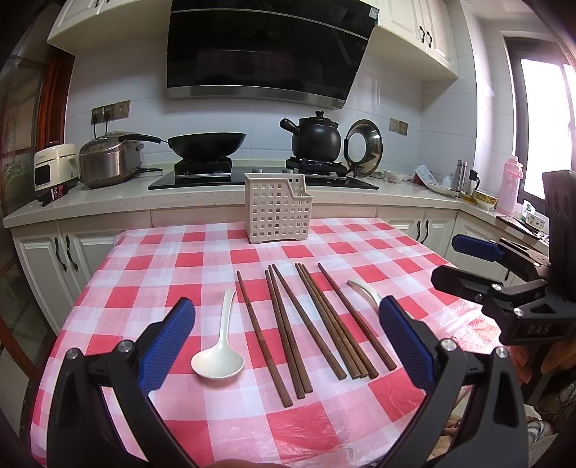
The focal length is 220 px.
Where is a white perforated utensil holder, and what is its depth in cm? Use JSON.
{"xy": [277, 207], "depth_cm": 48.1}
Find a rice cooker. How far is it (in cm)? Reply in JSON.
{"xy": [107, 158], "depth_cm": 59.0}
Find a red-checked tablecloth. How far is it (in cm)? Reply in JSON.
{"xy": [202, 259], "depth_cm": 41.7}
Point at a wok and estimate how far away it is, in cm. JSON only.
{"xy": [205, 143], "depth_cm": 66.9}
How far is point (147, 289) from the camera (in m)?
0.309
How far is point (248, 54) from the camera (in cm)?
71.8
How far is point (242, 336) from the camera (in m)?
0.254
